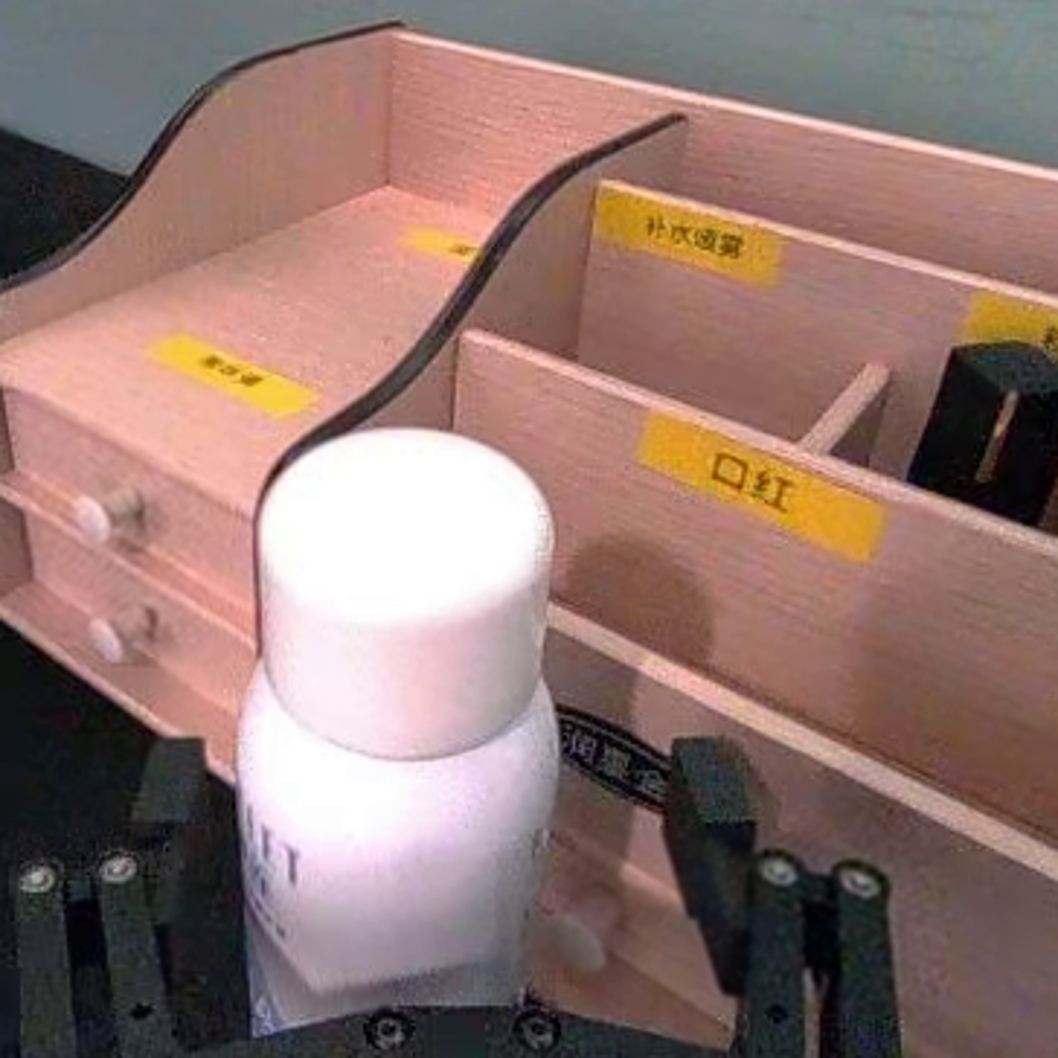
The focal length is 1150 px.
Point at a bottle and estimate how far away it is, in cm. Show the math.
Position in the image: (393, 762)
Endpoints: (239, 731), (559, 731)
Span in the image = 559 - 239 = 320 px
Physical span: about 4.2 cm
Depth = focal length * physical span / span in the image = 1150 * 4.2 / 320 = 15.1 cm
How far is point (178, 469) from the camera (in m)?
0.255
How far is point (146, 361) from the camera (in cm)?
29.3
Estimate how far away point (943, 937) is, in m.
0.177
